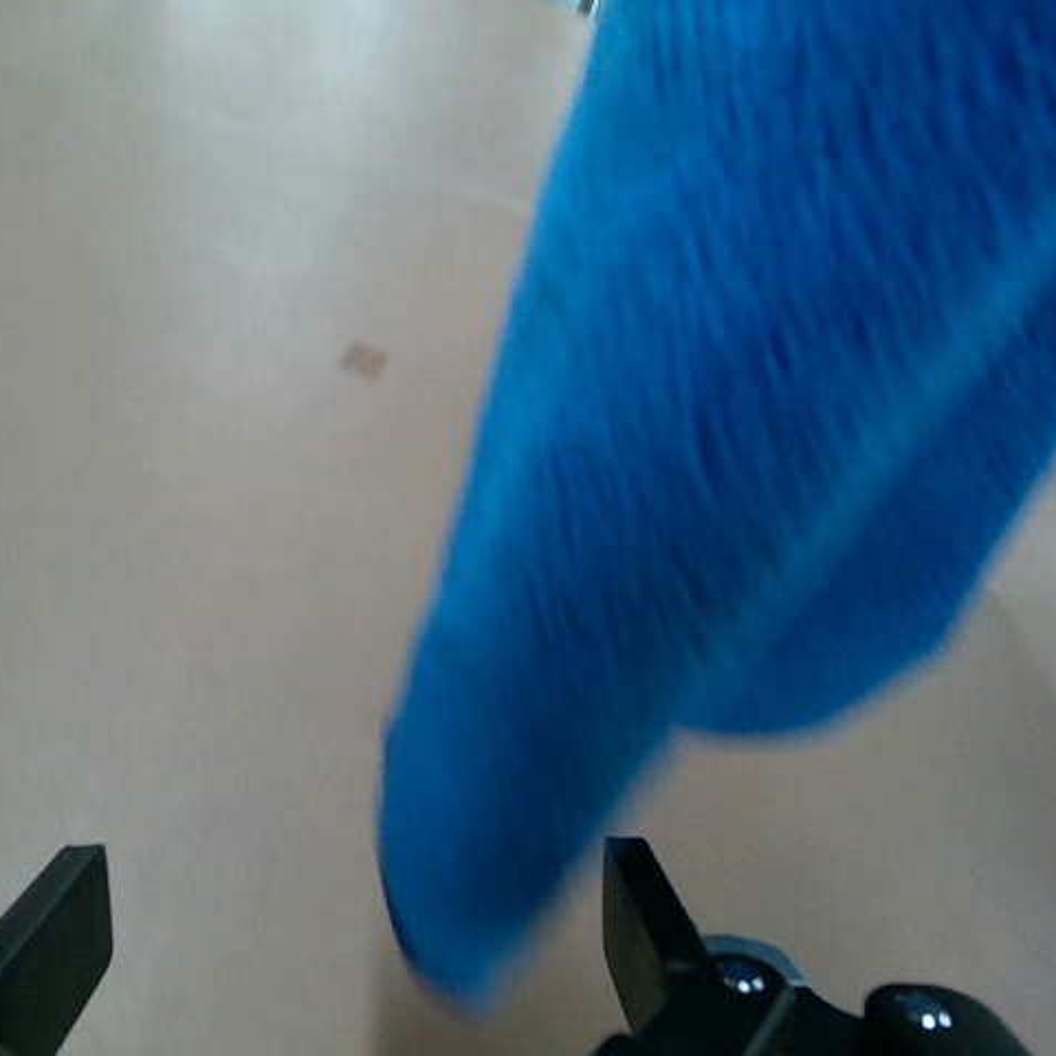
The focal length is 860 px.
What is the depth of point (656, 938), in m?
0.12
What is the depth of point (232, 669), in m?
0.34
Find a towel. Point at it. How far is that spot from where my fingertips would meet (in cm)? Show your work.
Where the fingertips would meet: at (360, 860), depth ≈ 16.4 cm
Towel: at (760, 441), depth ≈ 11.1 cm
Forward = object depth - fingertip depth = 11.1 - 16.4 = -5.3 cm
Right of the fingertips ≈ 5.6 cm
Down from the fingertips ≈ -7.5 cm
Straight-line distance = √(forward² + right² + down²) = √((-5.3)² + 5.6² + (-7.5)²) = 10.8 cm
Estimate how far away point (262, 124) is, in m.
0.72
